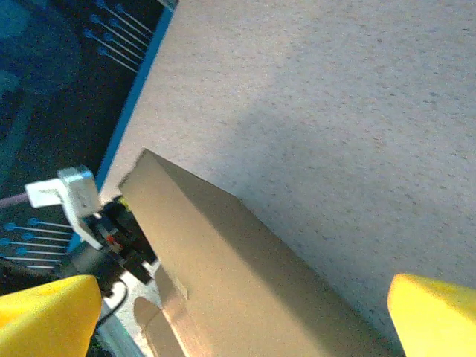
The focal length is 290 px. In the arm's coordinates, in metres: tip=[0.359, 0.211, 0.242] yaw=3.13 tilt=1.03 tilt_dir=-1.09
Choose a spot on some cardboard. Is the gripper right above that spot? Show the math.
Cardboard: at (240, 294)
Where the gripper would land: (400, 297)
Error right in the picture ≈ -0.059 m
Error up in the picture ≈ 0.002 m
Picture right, in the arm's axes = (cos(yaw), sin(yaw)) = (cos(3.13), sin(3.13)) = (-1.000, 0.012)
Picture up, in the arm's axes = (-sin(yaw), cos(yaw)) = (-0.012, -1.000)
Move = error right × picture right + error up × picture up = -0.059 × (-1.000, 0.012) + 0.002 × (-0.012, -1.000) = (0.059, -0.003) m
Target = tip + move = (0.359, 0.211) + (0.059, -0.003) = (0.418, 0.208) m
Distance to move = √(0.059² + (-0.003)²) = 0.059 m
Lined up (within 0.02 m)? 0.059 ≥ 0.02, so no
